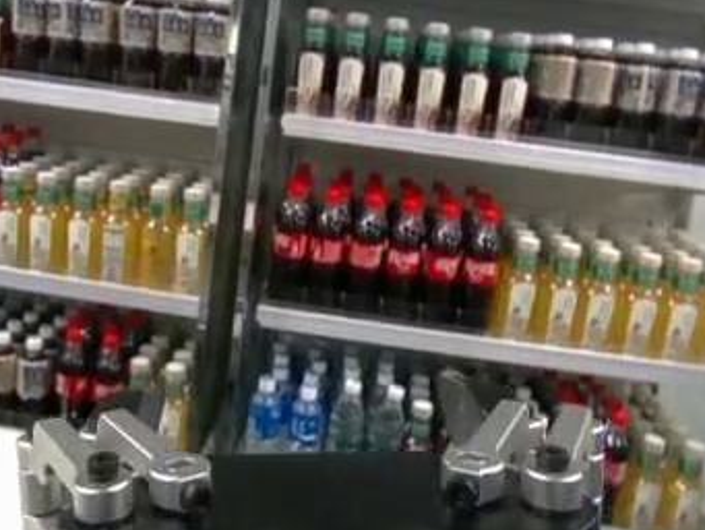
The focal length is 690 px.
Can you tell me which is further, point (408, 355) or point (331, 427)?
point (408, 355)

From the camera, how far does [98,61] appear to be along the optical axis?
4.119 feet

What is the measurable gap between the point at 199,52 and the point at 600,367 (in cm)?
92.7

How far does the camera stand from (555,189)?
1532mm

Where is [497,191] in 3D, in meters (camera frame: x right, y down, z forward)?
(0.311, -0.161, 1.530)

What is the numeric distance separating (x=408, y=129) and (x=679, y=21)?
0.677 metres

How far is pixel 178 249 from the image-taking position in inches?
50.33

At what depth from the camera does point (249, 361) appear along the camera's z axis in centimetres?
127.8

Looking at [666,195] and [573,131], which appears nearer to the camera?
[573,131]

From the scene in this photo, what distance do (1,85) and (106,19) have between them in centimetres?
23.3

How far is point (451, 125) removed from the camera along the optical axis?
50.59 inches

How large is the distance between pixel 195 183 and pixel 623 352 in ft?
2.865

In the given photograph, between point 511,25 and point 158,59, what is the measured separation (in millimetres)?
760

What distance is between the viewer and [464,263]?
4.239ft

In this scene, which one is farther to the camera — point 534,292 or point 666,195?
point 666,195

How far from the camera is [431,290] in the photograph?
1295 millimetres

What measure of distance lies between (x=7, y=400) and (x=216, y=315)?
506 millimetres

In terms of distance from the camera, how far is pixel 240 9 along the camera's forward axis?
3.564 ft

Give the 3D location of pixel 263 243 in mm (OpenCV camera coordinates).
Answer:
(-167, -41, 1259)

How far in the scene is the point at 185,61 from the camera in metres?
1.258

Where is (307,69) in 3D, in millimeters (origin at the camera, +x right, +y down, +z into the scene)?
(-85, -356, 1238)
